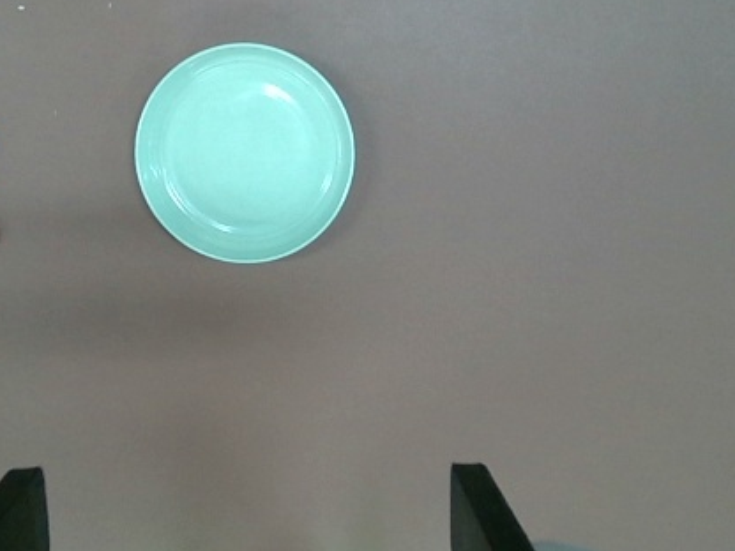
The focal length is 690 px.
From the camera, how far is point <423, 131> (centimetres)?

Approximately 63.5 centimetres

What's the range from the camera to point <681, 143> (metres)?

Approximately 0.656 metres

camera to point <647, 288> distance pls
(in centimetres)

Approximately 68.9 centimetres

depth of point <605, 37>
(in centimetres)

Approximately 62.6 centimetres

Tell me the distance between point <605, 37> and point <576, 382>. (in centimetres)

Approximately 33.0 centimetres

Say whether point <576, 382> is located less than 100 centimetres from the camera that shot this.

Yes

